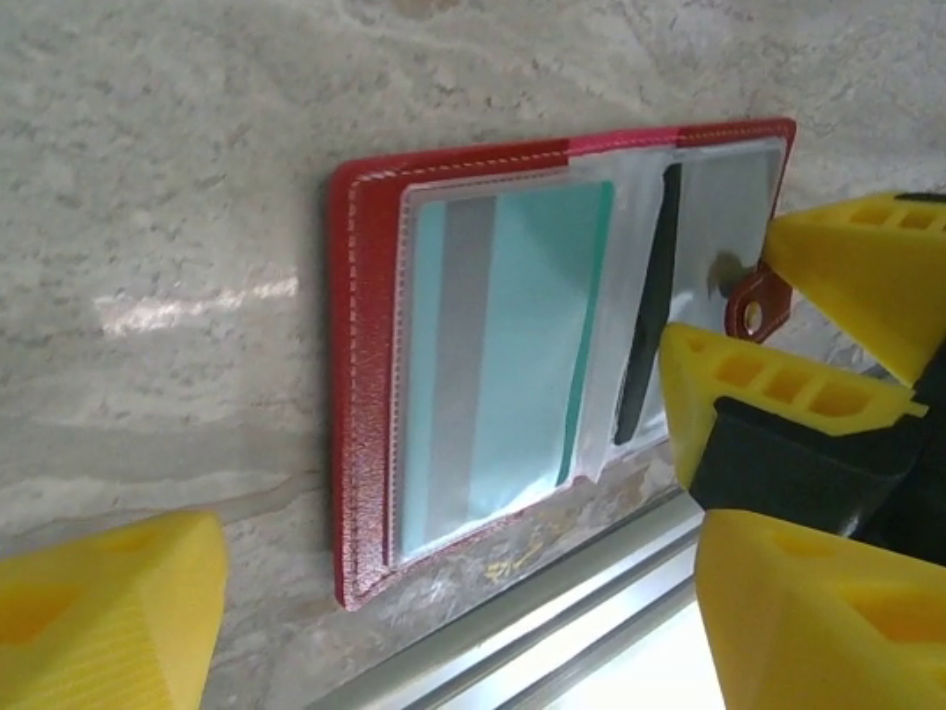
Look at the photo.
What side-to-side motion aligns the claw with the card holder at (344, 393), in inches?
left: 0.9 in
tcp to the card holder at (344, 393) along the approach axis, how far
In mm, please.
48 mm
